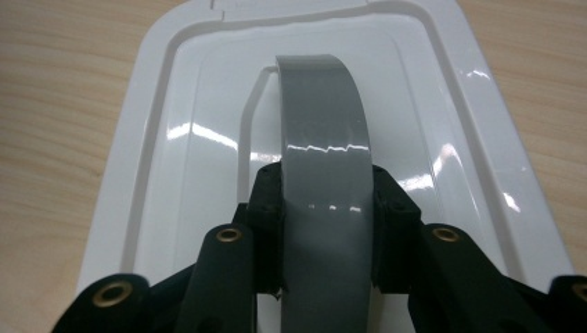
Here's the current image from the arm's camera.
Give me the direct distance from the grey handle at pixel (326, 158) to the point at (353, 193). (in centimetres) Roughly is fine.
1 centimetre
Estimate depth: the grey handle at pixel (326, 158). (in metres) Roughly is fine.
Close to 0.08 metres.
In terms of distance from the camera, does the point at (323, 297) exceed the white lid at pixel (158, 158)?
no
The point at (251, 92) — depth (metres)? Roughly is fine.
That's 0.16 metres.
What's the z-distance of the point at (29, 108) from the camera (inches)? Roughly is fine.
Roughly 7 inches.
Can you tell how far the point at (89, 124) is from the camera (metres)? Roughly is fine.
Its depth is about 0.16 metres.
